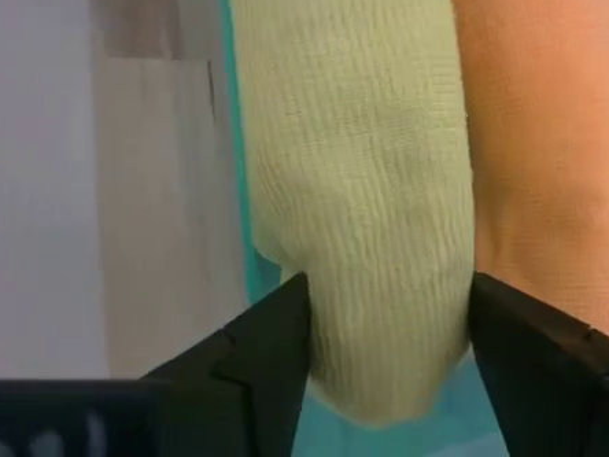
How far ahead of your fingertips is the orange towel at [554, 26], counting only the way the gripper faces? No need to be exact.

0.05 meters

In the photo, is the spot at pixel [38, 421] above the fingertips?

no

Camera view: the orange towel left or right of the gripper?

right

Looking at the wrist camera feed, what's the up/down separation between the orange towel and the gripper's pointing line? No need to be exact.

0.06 meters up

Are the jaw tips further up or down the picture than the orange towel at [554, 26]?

down

